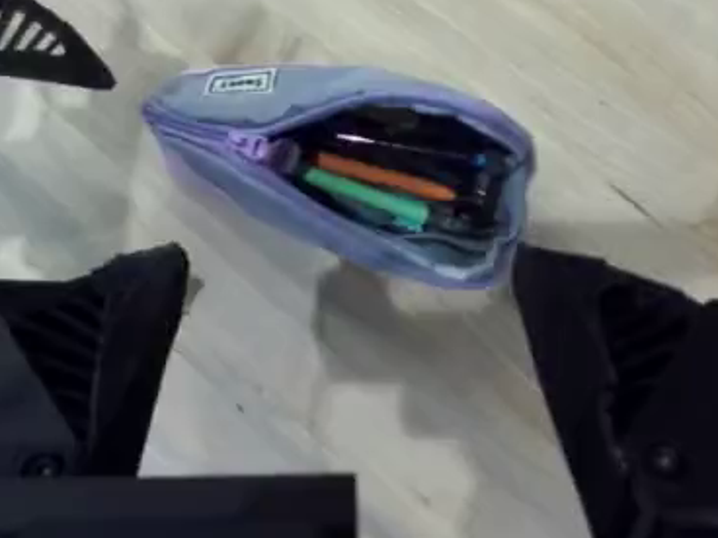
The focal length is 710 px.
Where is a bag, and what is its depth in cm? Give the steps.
Position in the image: (270, 125)
Edges: (144, 107), (525, 209)
Size in pixels = sqrt((525 - 144)^2 + (209 - 107)^2) = 394 px
True size: about 20.6 cm
Depth = focal length * true size / size in pixels = 710 * 20.6 / 394 = 37.1 cm
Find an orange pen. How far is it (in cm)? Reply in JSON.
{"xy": [334, 164], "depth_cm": 39.4}
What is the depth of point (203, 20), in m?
0.45
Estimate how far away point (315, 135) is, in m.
0.39
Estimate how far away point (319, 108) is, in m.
0.34
